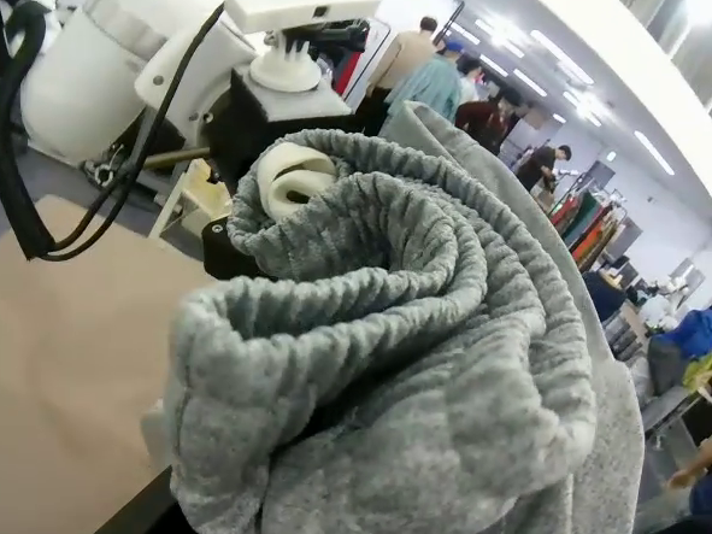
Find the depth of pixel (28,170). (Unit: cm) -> It's 189.3 cm away.
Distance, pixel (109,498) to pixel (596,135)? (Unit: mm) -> Roughly 7305 mm in a straight line.
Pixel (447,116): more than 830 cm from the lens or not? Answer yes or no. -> No.
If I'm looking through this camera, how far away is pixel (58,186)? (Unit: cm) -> I'd estimate 194.4 cm.
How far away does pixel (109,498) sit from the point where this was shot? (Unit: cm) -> Roughly 40.8 cm.
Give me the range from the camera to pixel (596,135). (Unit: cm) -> It's 596.4 cm away.
